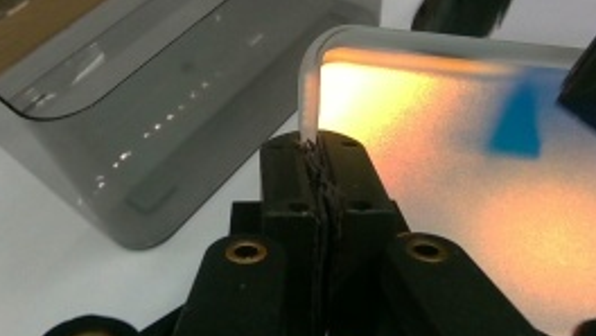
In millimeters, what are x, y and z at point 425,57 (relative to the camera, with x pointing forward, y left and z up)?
(107, -27, 24)

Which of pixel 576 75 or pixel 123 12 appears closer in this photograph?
pixel 576 75

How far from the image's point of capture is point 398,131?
10.8cm

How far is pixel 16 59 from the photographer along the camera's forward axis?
12.89 inches

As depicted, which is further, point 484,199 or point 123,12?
point 123,12

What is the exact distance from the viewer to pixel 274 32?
0.23 metres

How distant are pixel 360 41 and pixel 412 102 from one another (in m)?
0.02

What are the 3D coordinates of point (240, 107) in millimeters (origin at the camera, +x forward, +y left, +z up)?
(238, 28, 30)

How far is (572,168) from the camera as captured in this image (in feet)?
0.37

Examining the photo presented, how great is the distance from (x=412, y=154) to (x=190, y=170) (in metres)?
0.14

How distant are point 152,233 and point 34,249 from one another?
67 millimetres

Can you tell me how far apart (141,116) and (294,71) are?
0.342ft

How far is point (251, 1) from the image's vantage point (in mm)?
204

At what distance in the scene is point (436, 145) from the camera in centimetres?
10.9

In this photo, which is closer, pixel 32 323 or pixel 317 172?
pixel 317 172

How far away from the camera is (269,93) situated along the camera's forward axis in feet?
0.83

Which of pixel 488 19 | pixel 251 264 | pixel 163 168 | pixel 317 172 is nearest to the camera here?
pixel 251 264

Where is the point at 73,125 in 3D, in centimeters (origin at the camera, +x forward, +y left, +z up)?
(16.2, 7.7, 1.5)

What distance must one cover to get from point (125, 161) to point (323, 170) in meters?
0.12

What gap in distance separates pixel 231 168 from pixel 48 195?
0.342 ft

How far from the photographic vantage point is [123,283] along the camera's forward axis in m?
0.23

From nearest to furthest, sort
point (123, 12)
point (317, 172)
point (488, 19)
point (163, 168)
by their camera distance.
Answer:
point (317, 172) < point (488, 19) < point (163, 168) < point (123, 12)

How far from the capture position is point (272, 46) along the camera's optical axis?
0.23 meters
